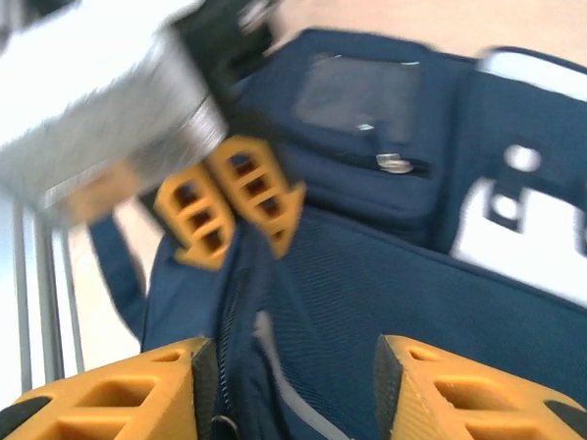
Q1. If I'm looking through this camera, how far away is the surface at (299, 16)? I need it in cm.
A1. ~44.5 cm.

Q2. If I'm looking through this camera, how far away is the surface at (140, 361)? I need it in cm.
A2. ~7.7 cm.

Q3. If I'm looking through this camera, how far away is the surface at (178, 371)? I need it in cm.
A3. ~7.3 cm.

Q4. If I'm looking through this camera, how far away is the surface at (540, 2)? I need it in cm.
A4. ~43.0 cm.

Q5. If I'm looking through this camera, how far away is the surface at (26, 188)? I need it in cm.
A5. ~6.3 cm.

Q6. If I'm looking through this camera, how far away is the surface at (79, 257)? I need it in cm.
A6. ~32.9 cm.

